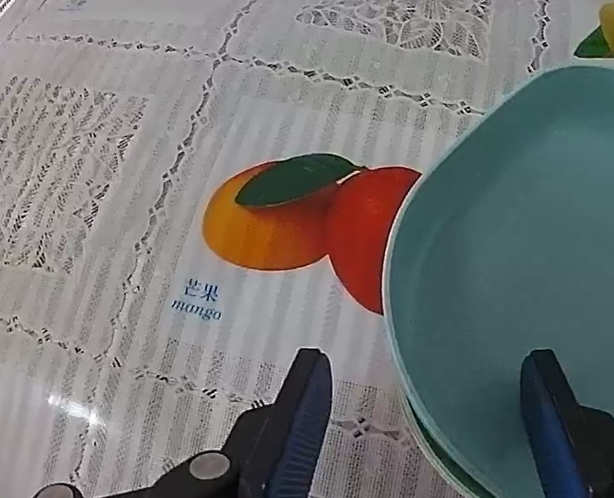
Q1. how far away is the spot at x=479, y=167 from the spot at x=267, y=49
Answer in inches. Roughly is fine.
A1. about 4 in

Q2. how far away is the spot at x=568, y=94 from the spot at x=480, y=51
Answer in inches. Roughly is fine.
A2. about 3 in

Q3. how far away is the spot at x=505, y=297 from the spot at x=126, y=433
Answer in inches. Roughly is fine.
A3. about 5 in

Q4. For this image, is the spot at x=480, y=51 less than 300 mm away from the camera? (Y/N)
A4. Y

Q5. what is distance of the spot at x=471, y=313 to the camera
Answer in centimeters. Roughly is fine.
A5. about 13 cm

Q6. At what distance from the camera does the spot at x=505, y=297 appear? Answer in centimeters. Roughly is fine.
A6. about 13 cm

